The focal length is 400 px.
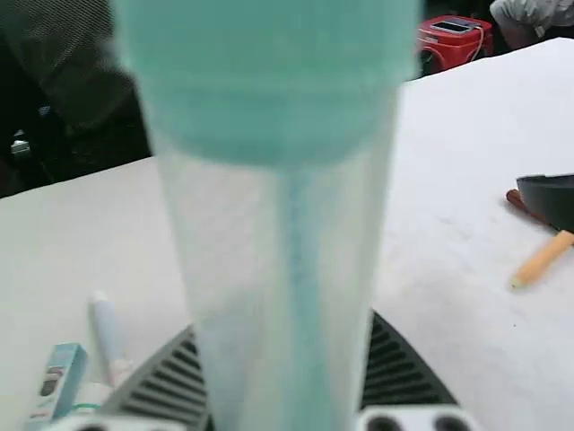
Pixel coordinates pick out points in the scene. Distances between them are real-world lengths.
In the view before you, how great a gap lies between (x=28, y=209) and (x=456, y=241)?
42.3 cm

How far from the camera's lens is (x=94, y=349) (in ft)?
0.93

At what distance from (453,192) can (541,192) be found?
212 mm

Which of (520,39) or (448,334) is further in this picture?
(520,39)

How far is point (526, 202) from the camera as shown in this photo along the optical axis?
19.0 cm

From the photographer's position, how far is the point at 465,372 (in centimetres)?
24.5

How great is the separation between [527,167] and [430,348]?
24.2cm

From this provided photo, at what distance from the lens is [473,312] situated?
0.910 ft

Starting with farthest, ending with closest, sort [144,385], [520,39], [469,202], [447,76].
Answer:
[520,39], [447,76], [469,202], [144,385]

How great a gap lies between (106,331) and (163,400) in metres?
0.21

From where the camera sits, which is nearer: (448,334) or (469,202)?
(448,334)

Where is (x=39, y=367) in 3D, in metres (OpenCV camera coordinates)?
(-0.170, 0.103, 0.277)

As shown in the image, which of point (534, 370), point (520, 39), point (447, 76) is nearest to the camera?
point (534, 370)

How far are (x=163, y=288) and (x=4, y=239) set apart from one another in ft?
0.64

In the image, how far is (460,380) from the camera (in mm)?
242

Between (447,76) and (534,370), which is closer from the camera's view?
(534,370)

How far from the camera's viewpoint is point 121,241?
0.37m

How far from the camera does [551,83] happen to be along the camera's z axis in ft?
1.77

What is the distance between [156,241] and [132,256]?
0.081 feet

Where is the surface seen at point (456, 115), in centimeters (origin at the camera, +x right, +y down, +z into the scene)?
(20.6, -12.4, 49.6)

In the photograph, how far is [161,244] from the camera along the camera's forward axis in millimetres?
363

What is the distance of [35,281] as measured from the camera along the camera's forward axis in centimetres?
34.4

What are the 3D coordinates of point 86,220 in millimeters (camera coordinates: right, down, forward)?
(-200, 4, 403)
